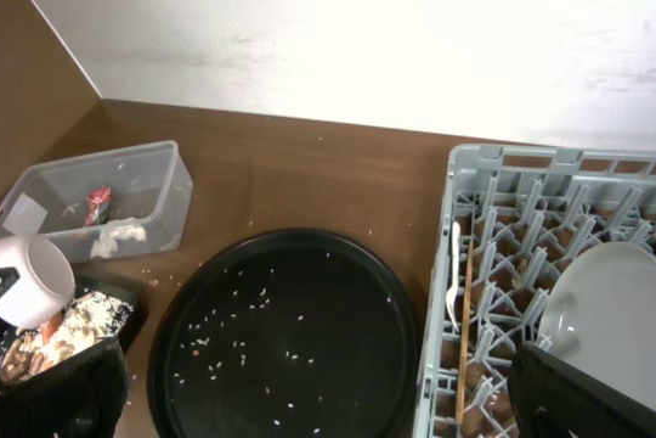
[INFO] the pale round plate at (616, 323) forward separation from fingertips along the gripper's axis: 22.3 cm.
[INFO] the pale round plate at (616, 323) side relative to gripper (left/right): Right.
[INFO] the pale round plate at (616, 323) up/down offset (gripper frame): Down: 17.1 cm.
